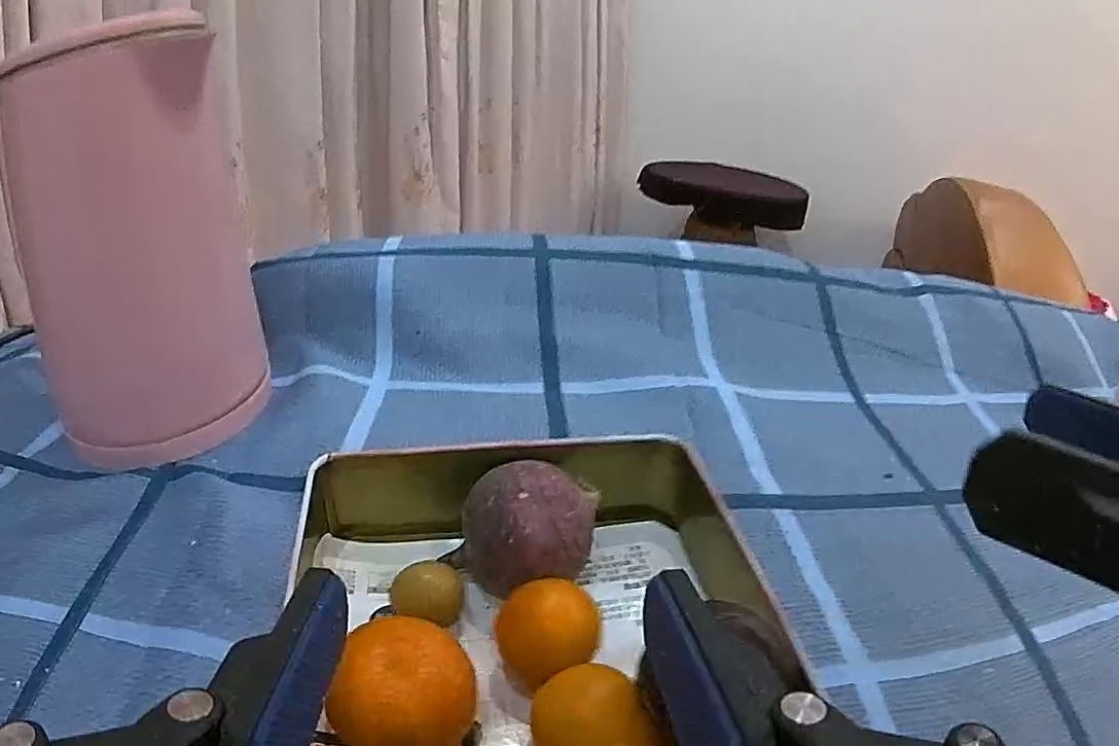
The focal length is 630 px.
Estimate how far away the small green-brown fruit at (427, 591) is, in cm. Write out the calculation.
Actual size ≈ 2.6 cm
Endpoints: (393, 582), (462, 601)
Size in the image = √((462 − 393)² + (601 − 582)²) = 72 px
Distance = focal length × actual size / size in the image = 630 × 2.6 / 72 = 22.8 cm
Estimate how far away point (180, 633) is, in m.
0.212
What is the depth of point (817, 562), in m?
0.249
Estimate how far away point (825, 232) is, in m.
2.274
